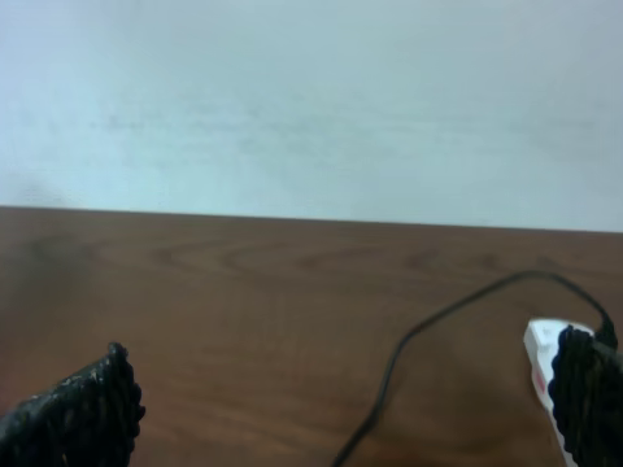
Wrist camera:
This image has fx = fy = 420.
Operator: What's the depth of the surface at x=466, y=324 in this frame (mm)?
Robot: approximately 433 mm
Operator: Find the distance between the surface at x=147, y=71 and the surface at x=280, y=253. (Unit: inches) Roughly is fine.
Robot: approximately 12 in
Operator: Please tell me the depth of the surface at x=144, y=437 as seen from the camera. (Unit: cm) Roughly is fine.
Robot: approximately 35 cm
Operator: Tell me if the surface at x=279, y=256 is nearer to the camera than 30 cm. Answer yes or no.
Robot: no
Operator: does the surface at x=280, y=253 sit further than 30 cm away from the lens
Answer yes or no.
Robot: yes
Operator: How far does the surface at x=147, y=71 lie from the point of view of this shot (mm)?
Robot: approximately 557 mm
